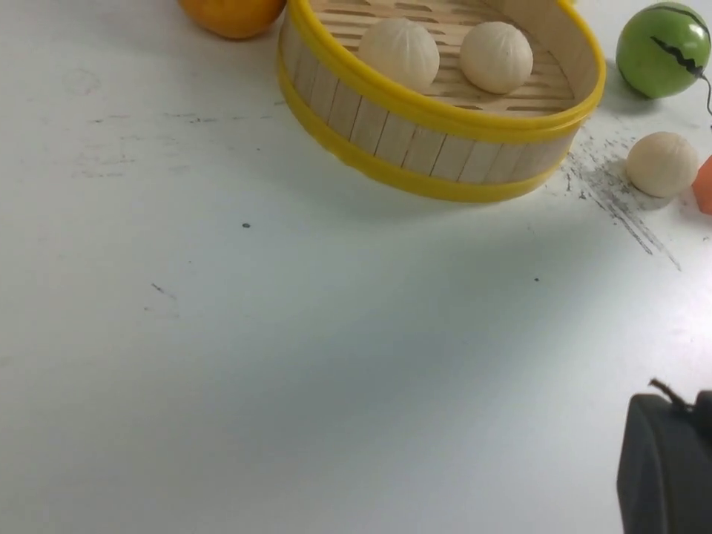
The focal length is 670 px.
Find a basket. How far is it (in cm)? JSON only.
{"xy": [457, 143], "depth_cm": 40.4}
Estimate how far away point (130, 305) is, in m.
0.328
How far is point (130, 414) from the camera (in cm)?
29.7
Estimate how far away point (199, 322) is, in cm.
33.4
